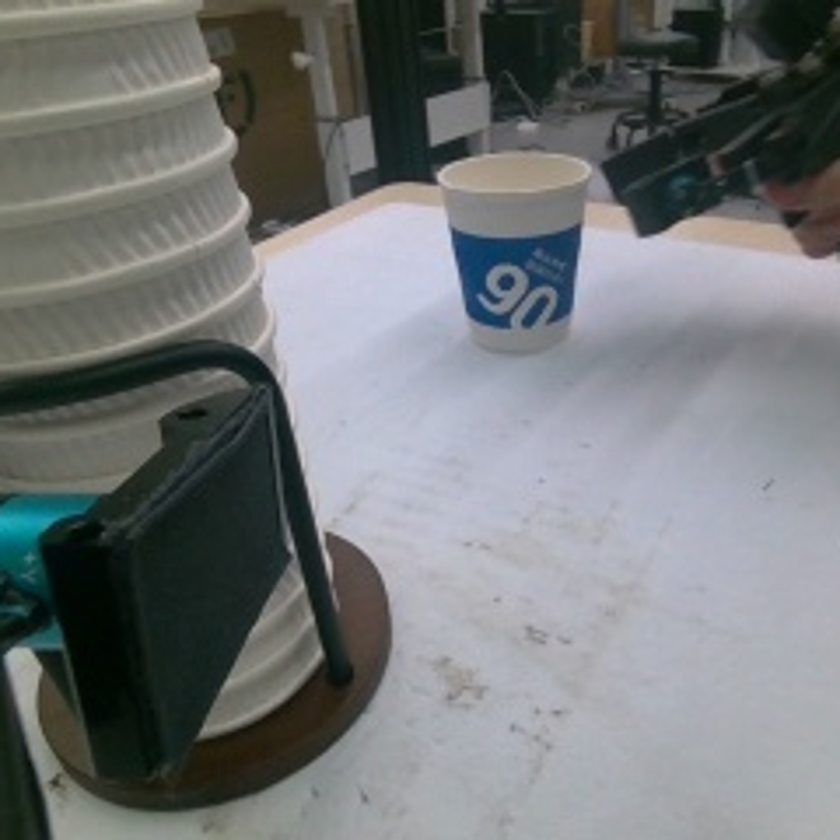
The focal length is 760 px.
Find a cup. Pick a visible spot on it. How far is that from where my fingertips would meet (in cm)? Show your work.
Where the fingertips would meet: pixel (573, 461), depth ≈ 11.2 cm
Cup: pixel (505, 218), depth ≈ 36.8 cm
Ahead = object depth − fingertip depth = 36.8 − 11.2 = 25.6 cm
Right of the fingertips ≈ -0.8 cm
Down from the fingertips ≈ -10.2 cm
Straight-line distance = √(ahead² + right² + down²) = √(25.6² + (-0.8)² + (-10.2)²) = 27.6 cm
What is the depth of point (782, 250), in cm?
54.4
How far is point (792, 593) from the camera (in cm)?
25.9
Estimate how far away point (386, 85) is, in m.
1.32
